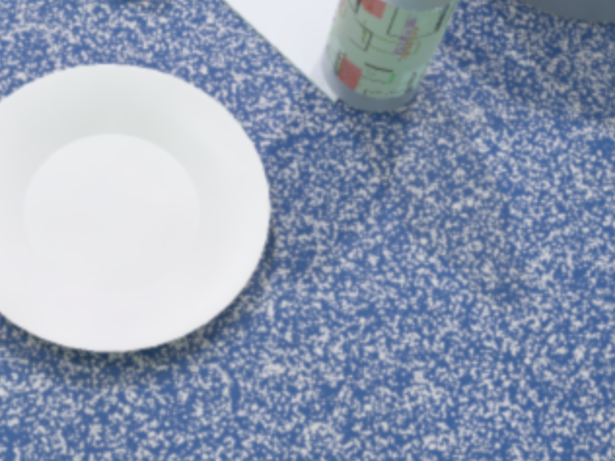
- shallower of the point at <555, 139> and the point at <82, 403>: the point at <82, 403>
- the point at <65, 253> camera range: 577 mm
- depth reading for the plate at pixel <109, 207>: 591 mm
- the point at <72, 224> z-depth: 584 mm
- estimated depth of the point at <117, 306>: 566 mm
